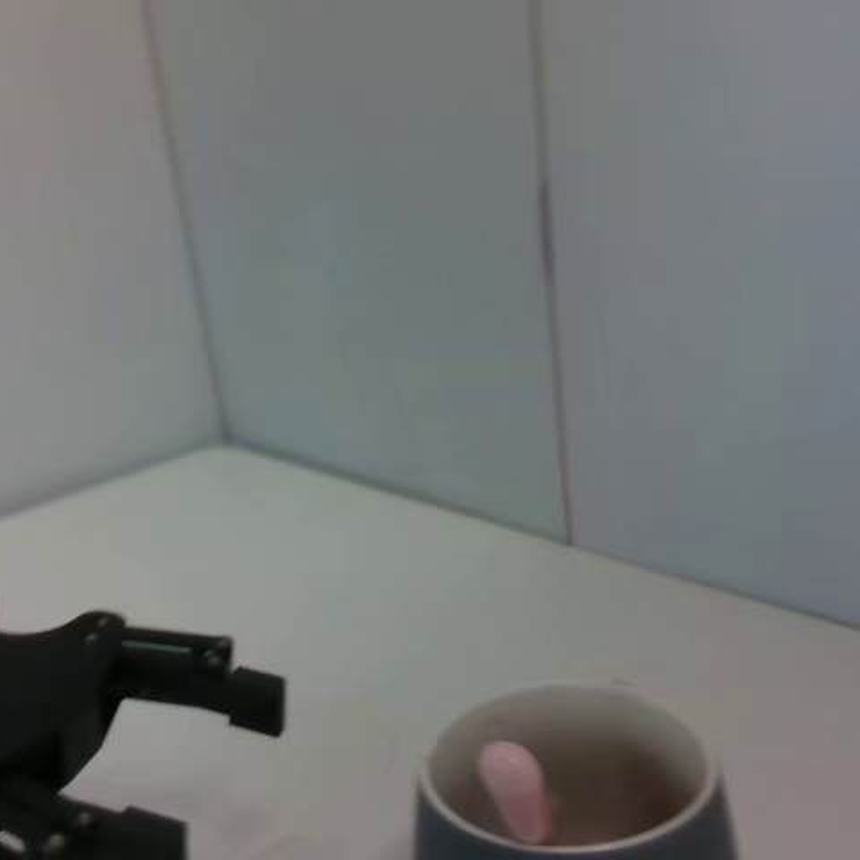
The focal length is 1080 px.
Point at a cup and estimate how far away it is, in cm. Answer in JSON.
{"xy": [579, 799], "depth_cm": 32.0}
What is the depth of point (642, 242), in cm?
52.6
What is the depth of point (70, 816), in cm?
27.5
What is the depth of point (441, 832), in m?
0.279
